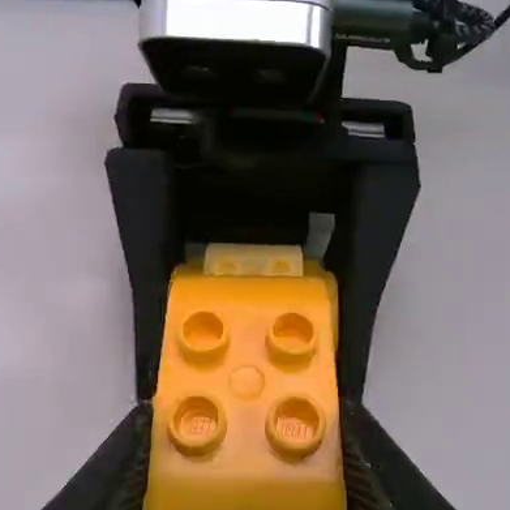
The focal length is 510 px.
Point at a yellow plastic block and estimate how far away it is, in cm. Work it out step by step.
Pixel: (247, 471)
Endpoints: (154, 407), (337, 407)
Size in the image = 337 - 154 = 183 px
Physical size ~ 3.1 cm
Depth = focal length * physical size / size in the image = 510 * 3.1 / 183 = 8.6 cm
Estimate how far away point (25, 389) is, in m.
0.18
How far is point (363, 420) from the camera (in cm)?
8.2
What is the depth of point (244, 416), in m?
0.09
